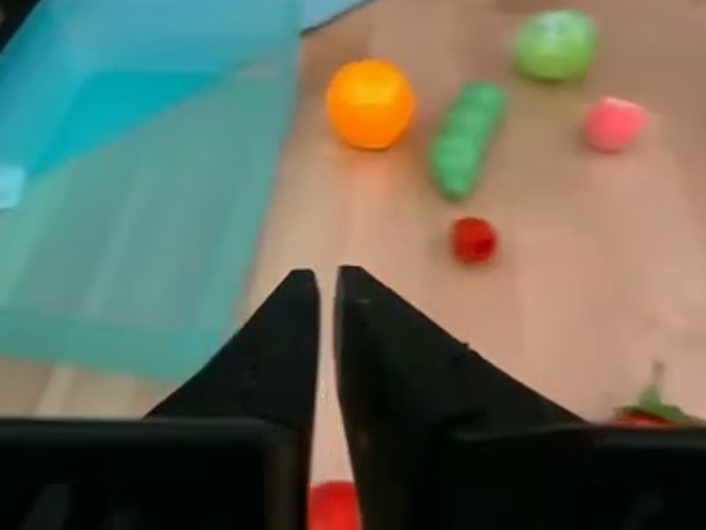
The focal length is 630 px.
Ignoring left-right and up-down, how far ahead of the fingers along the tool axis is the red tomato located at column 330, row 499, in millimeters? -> Looks like 91 mm.
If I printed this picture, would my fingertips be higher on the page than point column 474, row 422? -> Yes.
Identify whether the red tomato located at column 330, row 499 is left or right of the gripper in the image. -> Right.
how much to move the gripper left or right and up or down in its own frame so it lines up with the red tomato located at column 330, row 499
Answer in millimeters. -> Go 13 mm to the right and 142 mm down.
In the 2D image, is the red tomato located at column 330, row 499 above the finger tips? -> No.
